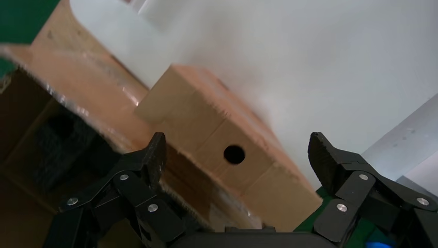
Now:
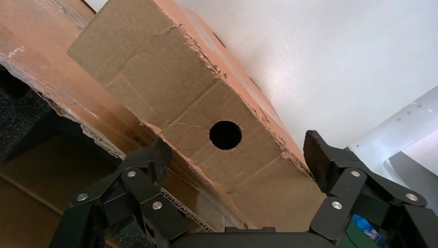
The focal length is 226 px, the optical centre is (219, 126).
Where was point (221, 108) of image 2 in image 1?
[230, 138]
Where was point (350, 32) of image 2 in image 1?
[331, 74]
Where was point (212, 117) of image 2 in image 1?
[224, 142]
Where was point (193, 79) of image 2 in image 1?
[211, 121]
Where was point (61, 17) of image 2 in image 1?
[106, 76]
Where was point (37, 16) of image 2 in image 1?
[93, 78]
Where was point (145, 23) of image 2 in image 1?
[183, 89]
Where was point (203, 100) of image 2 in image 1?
[218, 133]
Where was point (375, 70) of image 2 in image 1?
[356, 103]
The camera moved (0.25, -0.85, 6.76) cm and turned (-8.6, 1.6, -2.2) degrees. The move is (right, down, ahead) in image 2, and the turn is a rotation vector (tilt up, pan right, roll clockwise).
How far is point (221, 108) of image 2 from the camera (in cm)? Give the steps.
In image 1: (230, 138)
Lens distortion: small
Without the rotation = (230, 138) rotated by (8.6, -1.6, 2.2) degrees = (224, 104)
Disparity in y = 104 - 108 = -4 px, too small to triangulate
Depth ≈ 12.3 cm
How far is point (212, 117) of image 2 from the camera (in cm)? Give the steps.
In image 1: (224, 142)
Lens distortion: small
Without the rotation = (224, 142) rotated by (8.6, -1.6, 2.2) degrees = (218, 108)
Disparity in y = 108 - 117 = -9 px, too small to triangulate
Depth ≈ 12.5 cm
